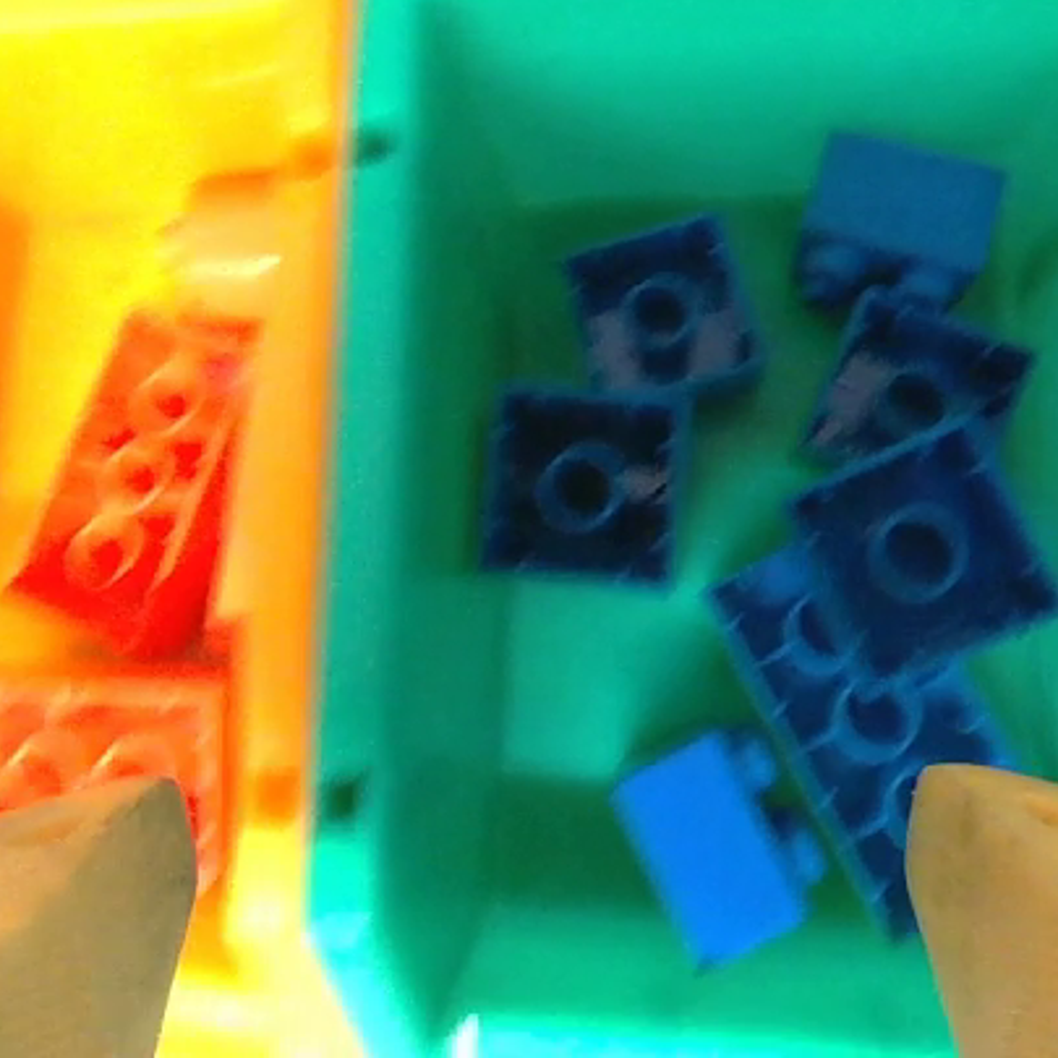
1. Because of the blue brick near (730, 863), which side of the frame is the safe lane, left or right?
left
2. With a horizontal ruler's zero at the left edge of the photo, which has the smaller reading, the blue brick near (730, 863) or the blue four-stud lego near (899, 215)?
the blue brick
3. Scanning this photo from bottom to top, which do you reach first, the blue brick near (730, 863) or the blue four-stud lego near (899, 215)?
the blue brick
